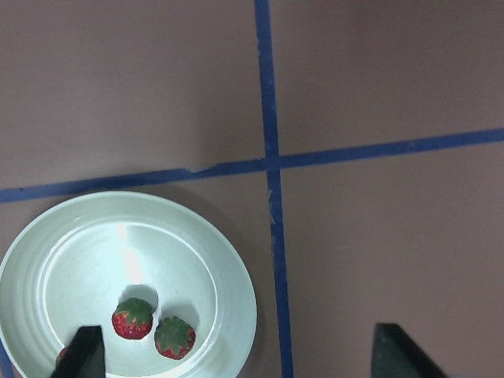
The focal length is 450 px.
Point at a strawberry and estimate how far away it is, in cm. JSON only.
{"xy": [174, 335], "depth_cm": 34.9}
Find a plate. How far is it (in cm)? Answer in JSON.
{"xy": [103, 248], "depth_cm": 34.8}
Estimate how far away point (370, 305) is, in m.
0.37
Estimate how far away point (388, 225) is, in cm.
34.8
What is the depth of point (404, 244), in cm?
35.2
